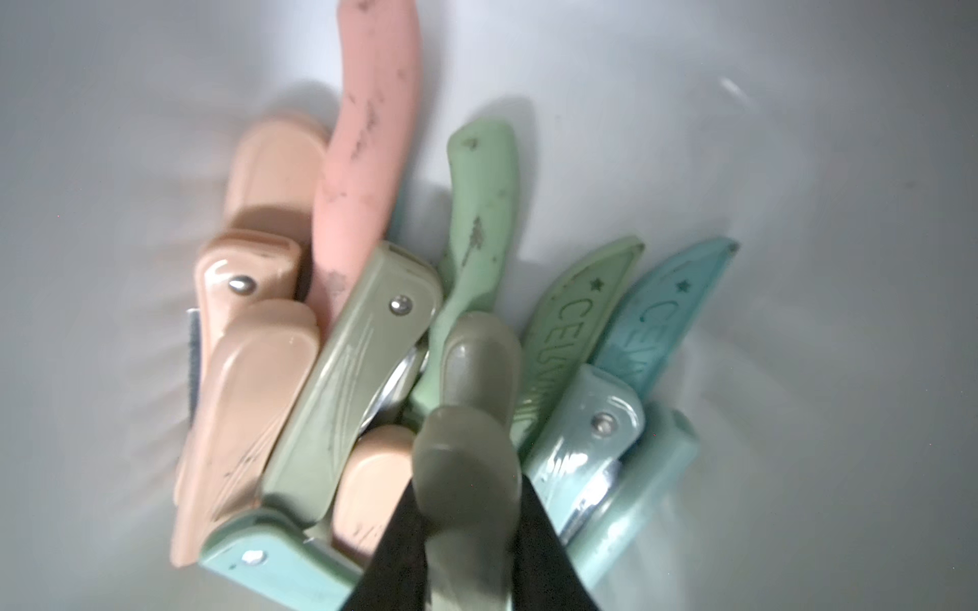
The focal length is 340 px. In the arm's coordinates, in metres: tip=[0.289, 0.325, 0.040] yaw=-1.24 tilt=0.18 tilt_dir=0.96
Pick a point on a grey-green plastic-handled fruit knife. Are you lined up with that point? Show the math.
Grey-green plastic-handled fruit knife: at (473, 413)
Going straight down, the gripper lands at: (476, 495)
Error right in the image ≈ -0.001 m
Error up in the image ≈ 0.029 m
Image right, in the arm's axes = (cos(yaw), sin(yaw)) = (cos(-1.24), sin(-1.24)) = (0.325, -0.946)
Image up, in the arm's axes = (-sin(yaw), cos(yaw)) = (0.946, 0.325)
Move = error right × image right + error up × image up = -0.001 × (0.325, -0.946) + 0.029 × (0.946, 0.325) = (0.027, 0.010) m
Goal = tip + move = (0.289, 0.325) + (0.027, 0.010) = (0.316, 0.335) m
Distance to move = √(0.027² + 0.010²) = 0.029 m
Lined up (within 0.02 m)? 0.029 ≥ 0.02, so no
